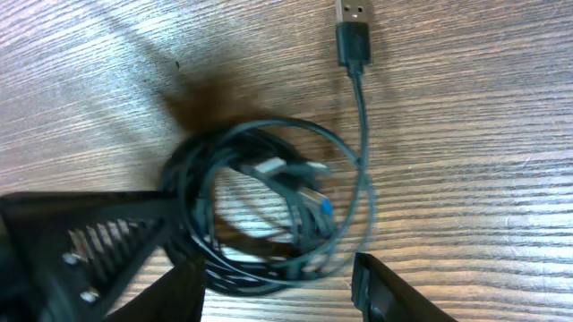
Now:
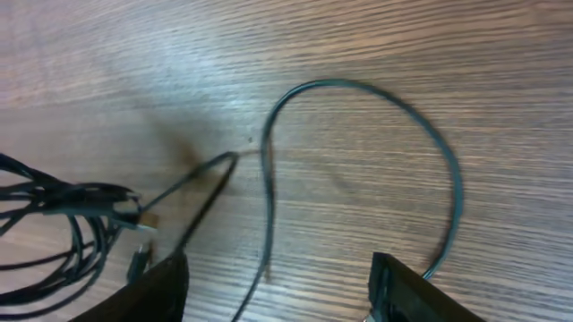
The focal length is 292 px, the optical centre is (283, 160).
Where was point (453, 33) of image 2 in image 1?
out of view
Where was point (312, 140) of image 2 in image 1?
[245, 47]
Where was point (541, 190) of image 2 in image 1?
[506, 44]
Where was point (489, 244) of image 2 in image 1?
[456, 122]
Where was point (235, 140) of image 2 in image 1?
[162, 69]
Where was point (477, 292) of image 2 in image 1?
[450, 178]
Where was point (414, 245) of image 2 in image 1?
[378, 142]
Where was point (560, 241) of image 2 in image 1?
[530, 100]
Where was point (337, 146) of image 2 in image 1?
[274, 47]
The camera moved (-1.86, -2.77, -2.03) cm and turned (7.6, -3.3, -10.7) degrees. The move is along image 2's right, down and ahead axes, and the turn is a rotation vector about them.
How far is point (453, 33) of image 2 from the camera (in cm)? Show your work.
Match in image 1: out of view, so can't triangulate
Depth by eye ≈ 14.2 cm
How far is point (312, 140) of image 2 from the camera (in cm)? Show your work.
Match in image 1: (245, 47)
Lens distortion: small
With the camera's turn undone = (245, 47) rotated by (-7.6, 3.3, 10.7) degrees = (280, 86)
Disparity in y = 86 - 140 = -54 px
Pixels from centre = 86 - 160 = -74 px
Depth = (focal length × move down - pixels from centre × move ahead) / disparity = (292 × (-2.77) - (-74) × (-2.03)) / (-54) = (-808.84 - 150.22) / (-54) = -959.06 / (-54) = 17.8 cm
